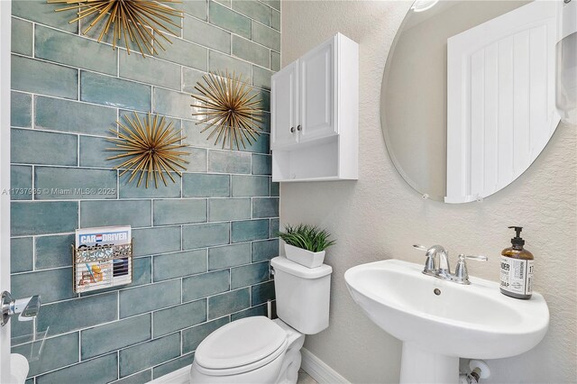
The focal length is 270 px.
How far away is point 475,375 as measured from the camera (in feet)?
3.01

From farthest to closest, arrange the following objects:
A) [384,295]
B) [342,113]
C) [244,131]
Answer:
[244,131] → [342,113] → [384,295]

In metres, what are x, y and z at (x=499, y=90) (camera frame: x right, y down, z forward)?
(0.74, -0.35, 0.93)

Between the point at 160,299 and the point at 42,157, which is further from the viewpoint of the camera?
the point at 160,299

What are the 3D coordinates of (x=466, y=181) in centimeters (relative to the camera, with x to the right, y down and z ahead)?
(67, -4, 101)

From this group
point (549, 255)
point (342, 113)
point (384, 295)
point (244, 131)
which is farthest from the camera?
point (244, 131)

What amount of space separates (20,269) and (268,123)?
4.85ft

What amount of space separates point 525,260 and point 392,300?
47cm

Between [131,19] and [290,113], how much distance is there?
3.08 feet

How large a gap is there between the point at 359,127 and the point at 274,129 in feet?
1.88

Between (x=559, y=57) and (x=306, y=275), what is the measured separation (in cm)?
121

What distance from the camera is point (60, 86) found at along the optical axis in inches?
47.1

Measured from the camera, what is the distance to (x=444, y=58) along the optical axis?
3.54ft

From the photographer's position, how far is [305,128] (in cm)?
148

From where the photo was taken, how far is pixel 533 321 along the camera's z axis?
2.27ft

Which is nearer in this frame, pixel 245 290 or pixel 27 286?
pixel 27 286

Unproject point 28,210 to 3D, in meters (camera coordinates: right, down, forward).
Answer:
(-1.10, 0.08, 1.13)

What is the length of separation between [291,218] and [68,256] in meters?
1.20

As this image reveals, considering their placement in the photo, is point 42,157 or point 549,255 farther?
point 42,157

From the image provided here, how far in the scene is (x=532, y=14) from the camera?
0.87m

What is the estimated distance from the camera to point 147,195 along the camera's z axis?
142 cm

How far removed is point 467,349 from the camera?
71 centimetres

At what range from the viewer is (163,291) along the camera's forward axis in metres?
1.46
